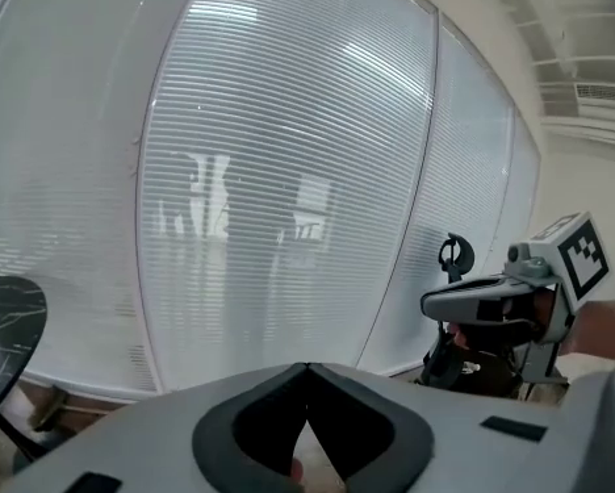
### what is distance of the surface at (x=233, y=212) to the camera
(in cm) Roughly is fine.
63 centimetres.

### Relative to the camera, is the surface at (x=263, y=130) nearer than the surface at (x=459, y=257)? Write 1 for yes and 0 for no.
1

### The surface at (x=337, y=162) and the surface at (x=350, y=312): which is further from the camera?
The surface at (x=350, y=312).

